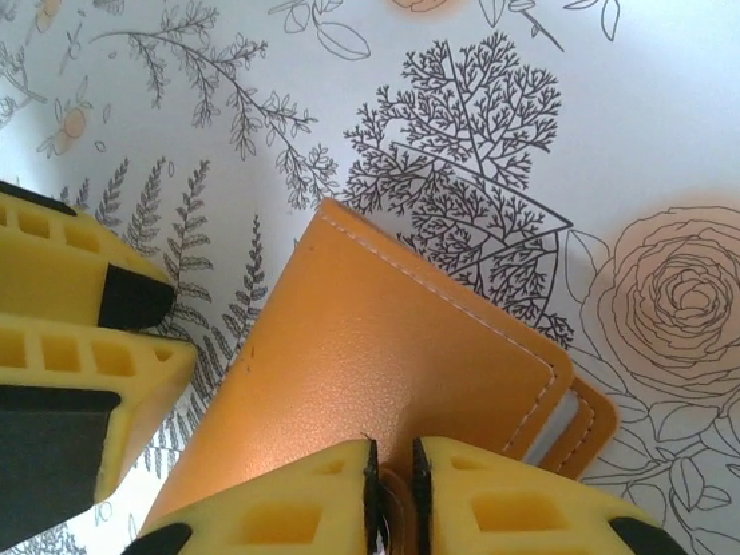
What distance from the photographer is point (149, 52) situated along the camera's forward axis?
0.183 metres

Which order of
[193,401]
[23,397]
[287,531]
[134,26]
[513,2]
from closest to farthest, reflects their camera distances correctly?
[287,531], [23,397], [513,2], [193,401], [134,26]

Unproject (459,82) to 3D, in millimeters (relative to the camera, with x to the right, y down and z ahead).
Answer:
(22, -48, 127)

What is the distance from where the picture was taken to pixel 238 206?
157 mm

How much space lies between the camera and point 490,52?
0.407 feet

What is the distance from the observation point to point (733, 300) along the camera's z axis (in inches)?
3.82

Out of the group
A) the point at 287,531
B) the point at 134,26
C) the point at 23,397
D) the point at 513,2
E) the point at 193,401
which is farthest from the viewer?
the point at 134,26

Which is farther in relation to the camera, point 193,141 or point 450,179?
point 193,141

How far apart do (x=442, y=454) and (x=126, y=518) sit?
0.131 m

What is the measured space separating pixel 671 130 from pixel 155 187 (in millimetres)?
151

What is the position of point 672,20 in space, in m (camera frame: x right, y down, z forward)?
(0.064, -0.055, 0.106)

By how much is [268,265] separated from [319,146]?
36 millimetres

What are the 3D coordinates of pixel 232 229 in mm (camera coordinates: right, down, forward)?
(-41, -14, 157)

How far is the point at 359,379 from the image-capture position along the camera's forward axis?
10.6 cm

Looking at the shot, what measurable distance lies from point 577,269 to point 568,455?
0.127 ft

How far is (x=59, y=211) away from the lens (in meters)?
0.150

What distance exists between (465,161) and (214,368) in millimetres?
93

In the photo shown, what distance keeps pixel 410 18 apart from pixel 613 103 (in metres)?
0.058

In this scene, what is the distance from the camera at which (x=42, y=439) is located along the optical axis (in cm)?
10.4

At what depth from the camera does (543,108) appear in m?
0.117

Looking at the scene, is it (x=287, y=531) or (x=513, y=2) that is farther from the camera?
(x=513, y=2)

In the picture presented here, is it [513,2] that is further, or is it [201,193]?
[201,193]

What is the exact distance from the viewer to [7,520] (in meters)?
0.114
